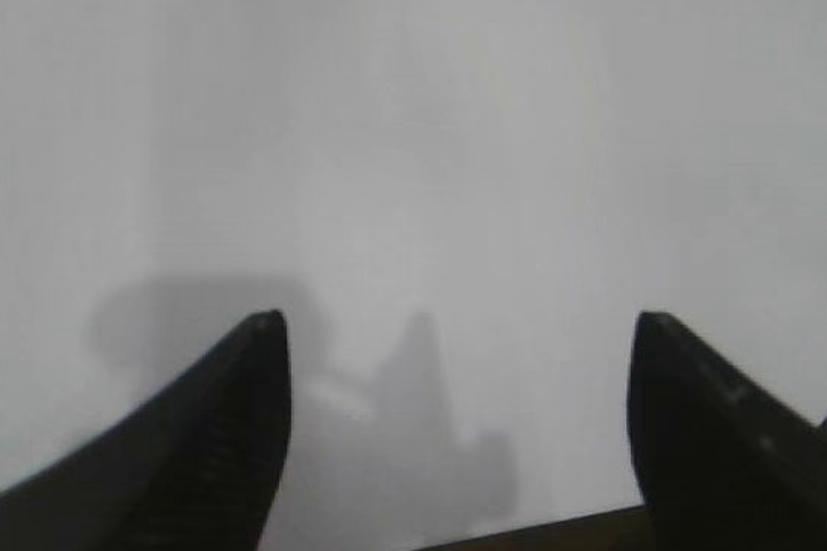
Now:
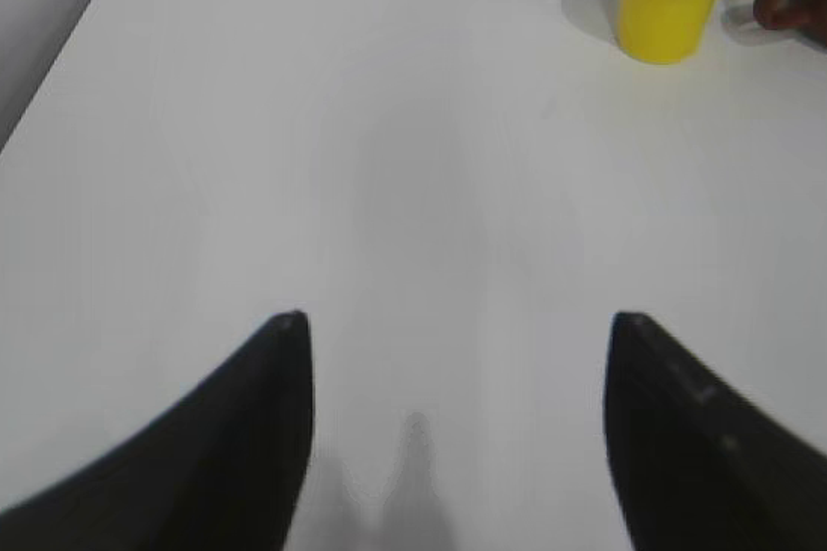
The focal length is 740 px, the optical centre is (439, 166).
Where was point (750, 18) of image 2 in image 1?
out of view
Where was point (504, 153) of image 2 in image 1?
[370, 20]
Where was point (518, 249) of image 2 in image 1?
[401, 131]
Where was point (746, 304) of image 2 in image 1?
[643, 147]
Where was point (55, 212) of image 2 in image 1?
out of view
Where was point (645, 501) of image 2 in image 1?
on the gripper
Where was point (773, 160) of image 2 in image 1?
out of view
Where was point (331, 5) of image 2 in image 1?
out of view
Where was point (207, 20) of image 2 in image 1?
out of view
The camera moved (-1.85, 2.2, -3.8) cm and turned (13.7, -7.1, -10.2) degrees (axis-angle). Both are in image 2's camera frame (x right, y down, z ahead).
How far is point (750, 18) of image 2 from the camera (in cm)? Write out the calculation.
Same point in image 1: out of view, so can't triangulate
Estimated depth ~ 46.1 cm
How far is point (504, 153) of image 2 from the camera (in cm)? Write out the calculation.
Same point in image 1: (370, 20)
Lens distortion: small
With the camera's turn undone = (370, 20) rotated by (-13.7, 7.1, 10.2) degrees = (473, 197)
Disparity in y = 197 - 153 = 44 px
Pixels from centre = 197 - 166 = 31 px
Depth = (focal length * move down - pixels from centre * move ahead) / disparity = (740 * 2.2 - 31 * (-3.8)) / 44 = (1628 - (-117.8)) / 44 = 1745.8 / 44 = 39.7 cm
